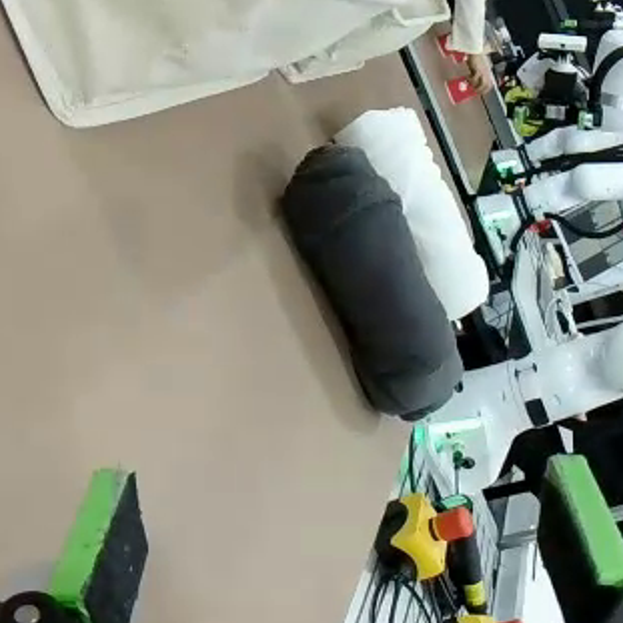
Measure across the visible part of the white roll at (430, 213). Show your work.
True size ≈ 21.0 cm
Opposite edges: (367, 113), (485, 299)
Size in the image = √((485 - 367)² + (299 - 113)²) = 220 px
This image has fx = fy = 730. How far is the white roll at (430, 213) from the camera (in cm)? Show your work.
Distance = focal length × true size / size in the image = 730 × 21.0 / 220 = 69.7 cm
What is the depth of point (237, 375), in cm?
38.5
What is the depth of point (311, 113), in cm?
62.3
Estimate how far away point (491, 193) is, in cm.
221.4
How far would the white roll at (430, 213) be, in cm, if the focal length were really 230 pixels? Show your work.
Distance = focal length × true size / size in the image = 230 × 21.0 / 220 = 22.0 cm
